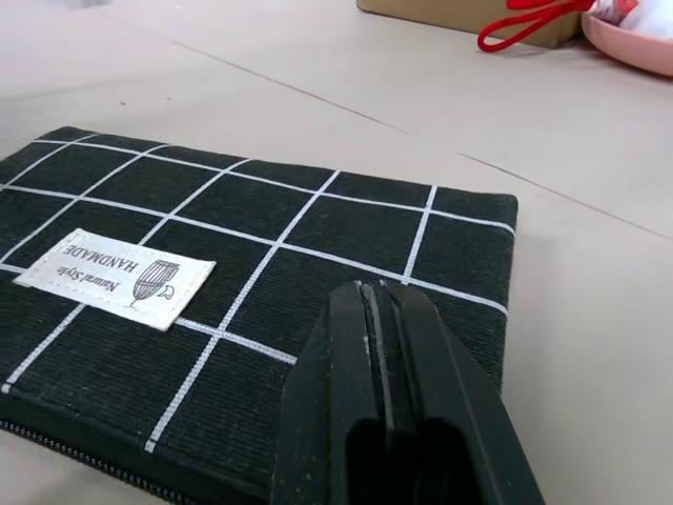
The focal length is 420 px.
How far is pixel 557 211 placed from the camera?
0.18 meters

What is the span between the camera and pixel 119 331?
0.11m

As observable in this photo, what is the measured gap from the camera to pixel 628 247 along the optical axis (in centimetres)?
16.3

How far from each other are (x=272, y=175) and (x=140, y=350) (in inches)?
3.69

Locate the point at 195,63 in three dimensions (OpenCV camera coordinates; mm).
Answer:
(-109, -151, 330)

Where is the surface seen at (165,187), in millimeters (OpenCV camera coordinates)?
(-68, -26, 168)

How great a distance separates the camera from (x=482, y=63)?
32.3 cm

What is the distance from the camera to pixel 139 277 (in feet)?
0.42

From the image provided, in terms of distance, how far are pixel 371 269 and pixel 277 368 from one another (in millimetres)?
43

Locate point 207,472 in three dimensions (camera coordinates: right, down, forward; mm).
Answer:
(-25, 45, 84)

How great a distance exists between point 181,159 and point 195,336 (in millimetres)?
104

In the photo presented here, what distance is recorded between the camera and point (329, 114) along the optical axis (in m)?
0.26

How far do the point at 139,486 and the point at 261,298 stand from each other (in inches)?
2.12

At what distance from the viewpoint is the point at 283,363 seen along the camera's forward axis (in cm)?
10.3

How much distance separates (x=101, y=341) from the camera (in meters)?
0.11

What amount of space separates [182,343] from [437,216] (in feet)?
0.31

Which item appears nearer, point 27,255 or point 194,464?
point 194,464

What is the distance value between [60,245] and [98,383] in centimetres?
6.5

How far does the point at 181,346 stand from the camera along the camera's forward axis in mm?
107

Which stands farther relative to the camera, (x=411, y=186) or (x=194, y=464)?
(x=411, y=186)

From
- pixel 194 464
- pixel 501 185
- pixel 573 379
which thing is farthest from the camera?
pixel 501 185

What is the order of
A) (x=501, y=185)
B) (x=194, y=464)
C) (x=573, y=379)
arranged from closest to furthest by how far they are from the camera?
1. (x=194, y=464)
2. (x=573, y=379)
3. (x=501, y=185)

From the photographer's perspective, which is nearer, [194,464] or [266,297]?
[194,464]
